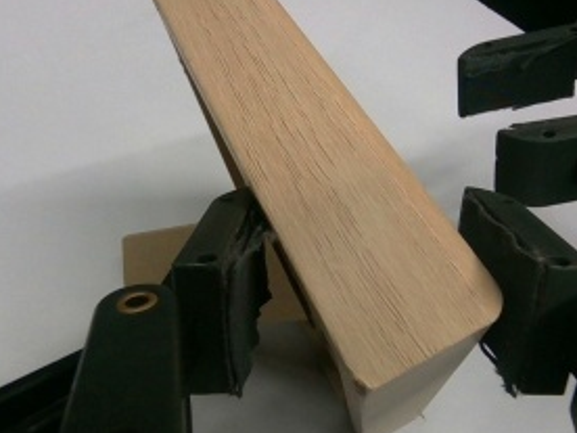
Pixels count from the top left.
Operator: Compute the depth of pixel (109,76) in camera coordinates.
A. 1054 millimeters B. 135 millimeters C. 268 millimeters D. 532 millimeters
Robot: C.
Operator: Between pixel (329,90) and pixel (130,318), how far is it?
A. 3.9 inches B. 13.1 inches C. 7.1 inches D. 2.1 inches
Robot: D.
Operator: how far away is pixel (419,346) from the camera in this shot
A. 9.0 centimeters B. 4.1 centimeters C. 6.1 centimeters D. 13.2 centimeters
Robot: C.
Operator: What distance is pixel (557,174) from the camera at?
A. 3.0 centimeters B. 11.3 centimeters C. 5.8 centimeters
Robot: B.
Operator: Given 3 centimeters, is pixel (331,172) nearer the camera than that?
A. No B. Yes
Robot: A.
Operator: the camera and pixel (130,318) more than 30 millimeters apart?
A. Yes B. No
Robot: A.
